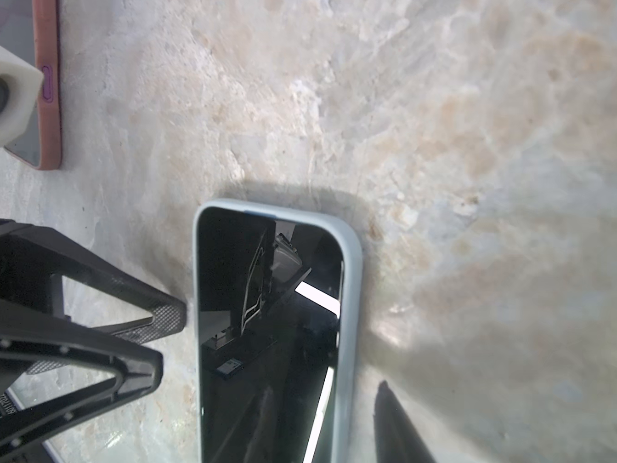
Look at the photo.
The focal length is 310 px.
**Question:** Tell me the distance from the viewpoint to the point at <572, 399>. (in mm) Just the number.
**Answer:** 78

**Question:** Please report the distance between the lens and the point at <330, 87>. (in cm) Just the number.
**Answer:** 10.3

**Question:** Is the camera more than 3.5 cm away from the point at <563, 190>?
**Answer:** yes

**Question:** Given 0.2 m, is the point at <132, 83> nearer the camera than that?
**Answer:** yes

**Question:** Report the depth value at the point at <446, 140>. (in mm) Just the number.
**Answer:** 86

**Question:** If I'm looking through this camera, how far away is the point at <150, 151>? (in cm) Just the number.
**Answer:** 16.0

